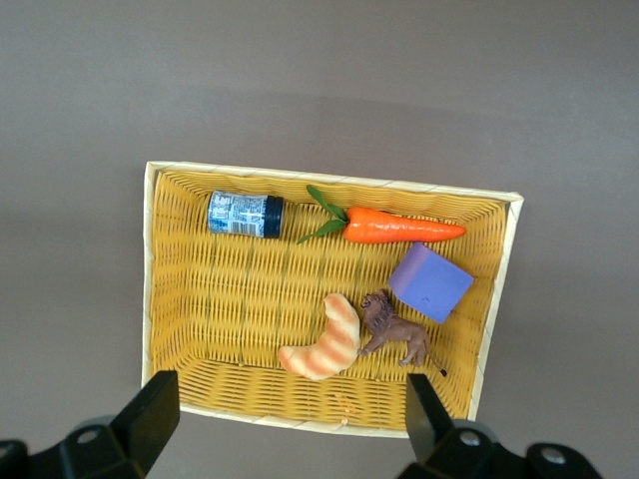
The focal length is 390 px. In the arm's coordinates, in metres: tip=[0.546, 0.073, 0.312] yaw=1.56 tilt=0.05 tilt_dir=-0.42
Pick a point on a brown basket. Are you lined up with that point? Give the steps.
Brown basket: at (230, 298)
Going straight down, the gripper lands at: (315, 248)
Error right in the picture ~ -0.107 m
Error up in the picture ~ -0.062 m
Picture right, in the arm's axes = (cos(yaw), sin(yaw)) = (cos(1.56), sin(1.56)) = (0.011, 1.000)
Picture up, in the arm's axes = (-sin(yaw), cos(yaw)) = (-1.000, 0.011)
Move = error right * picture right + error up * picture up = -0.107 * (0.011, 1.000) + (-0.062) * (-1.000, 0.011) = (0.061, -0.108) m
New position = tip + move = (0.546, 0.073) + (0.061, -0.108) = (0.607, -0.035) m
Length of the move = sqrt(0.061**2 + (-0.108)**2) = 0.124 m
Lined up (within 0.02 m)? 0.124 >= 0.02, so no
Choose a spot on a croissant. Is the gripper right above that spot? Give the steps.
Croissant: at (316, 361)
Going straight down, the gripper lands at: (315, 248)
Error right in the picture ~ -0.001 m
Error up in the picture ~ -0.133 m
Picture right, in the arm's axes = (cos(yaw), sin(yaw)) = (cos(1.56), sin(1.56)) = (0.011, 1.000)
Picture up, in the arm's axes = (-sin(yaw), cos(yaw)) = (-1.000, 0.011)
Move = error right * picture right + error up * picture up = -0.001 * (0.011, 1.000) + (-0.133) * (-1.000, 0.011) = (0.133, -0.002) m
New position = tip + move = (0.546, 0.073) + (0.133, -0.002) = (0.679, 0.071) m
Length of the move = sqrt(0.133**2 + (-0.002)**2) = 0.133 m
Lined up (within 0.02 m)? 0.133 >= 0.02, so no
